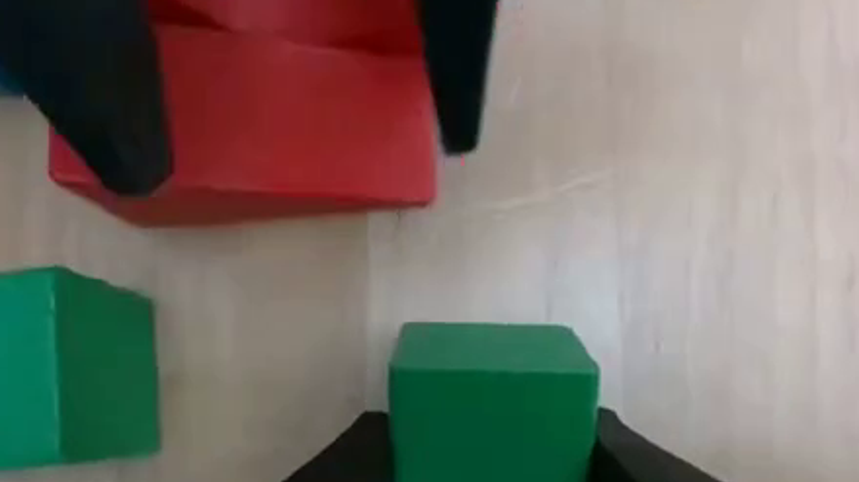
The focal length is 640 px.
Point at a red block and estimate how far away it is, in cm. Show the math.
Position in the image: (301, 121)
Opposite edges: (243, 36), (243, 219)
Apparent size = 219 - 36 = 183 px
Physical size ≈ 3.2 cm
Distance from the camera = focal length × physical size / apparent size = 640 × 3.2 / 183 = 11.2 cm
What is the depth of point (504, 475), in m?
0.088
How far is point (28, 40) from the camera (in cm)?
6.5
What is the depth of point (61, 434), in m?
0.090
